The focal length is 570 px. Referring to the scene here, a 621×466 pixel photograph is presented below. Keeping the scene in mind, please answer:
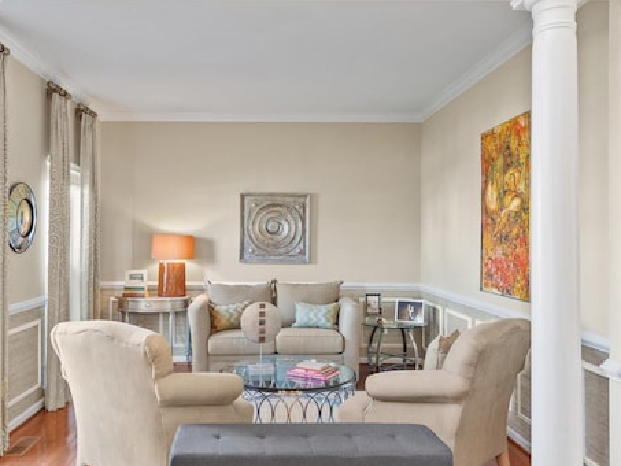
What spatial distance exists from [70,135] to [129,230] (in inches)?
63.9

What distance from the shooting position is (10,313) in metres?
3.97

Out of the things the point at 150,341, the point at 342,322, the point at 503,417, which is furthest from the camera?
the point at 342,322

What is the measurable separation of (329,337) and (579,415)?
134 inches

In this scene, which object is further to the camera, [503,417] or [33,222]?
[33,222]

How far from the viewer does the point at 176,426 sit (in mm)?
2947

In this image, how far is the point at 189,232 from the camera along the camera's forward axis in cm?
653

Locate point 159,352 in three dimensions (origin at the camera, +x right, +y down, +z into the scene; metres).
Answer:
(-0.75, 0.60, 2.79)

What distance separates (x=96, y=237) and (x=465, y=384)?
4156 mm

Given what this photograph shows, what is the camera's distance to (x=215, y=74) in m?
4.89

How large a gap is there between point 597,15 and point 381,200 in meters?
3.60

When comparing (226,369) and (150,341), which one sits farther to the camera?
(226,369)

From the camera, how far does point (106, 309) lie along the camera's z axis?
21.0 ft

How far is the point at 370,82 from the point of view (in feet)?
17.2

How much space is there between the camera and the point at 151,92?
5.46m

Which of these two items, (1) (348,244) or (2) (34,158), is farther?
(1) (348,244)

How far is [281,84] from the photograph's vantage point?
5.25m

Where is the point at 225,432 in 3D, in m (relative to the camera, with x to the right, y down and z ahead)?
(-0.41, 0.96, 2.70)

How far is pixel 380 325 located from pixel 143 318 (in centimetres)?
269

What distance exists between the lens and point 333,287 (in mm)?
6231

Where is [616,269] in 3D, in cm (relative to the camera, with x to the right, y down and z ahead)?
(122, 15, 237)

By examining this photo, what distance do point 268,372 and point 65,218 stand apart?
2384mm

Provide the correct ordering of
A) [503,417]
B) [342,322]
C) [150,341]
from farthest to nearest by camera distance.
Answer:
[342,322], [503,417], [150,341]
